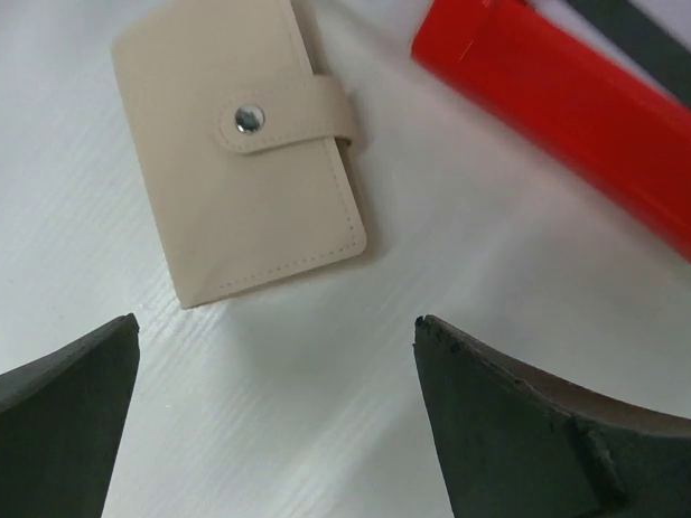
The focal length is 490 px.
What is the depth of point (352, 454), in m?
0.18
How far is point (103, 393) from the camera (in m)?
0.12
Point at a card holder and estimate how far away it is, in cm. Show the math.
Pixel: (241, 120)
Endpoints: (142, 165), (349, 108)
Size in the image = √((349 − 142)² + (165 − 108)²) = 215 px
Real size ≈ 8.0 cm
Distance from the camera = focal length × real size ÷ size in the image = 490 × 8.0 ÷ 215 = 18.2 cm
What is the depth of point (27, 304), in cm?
21.3
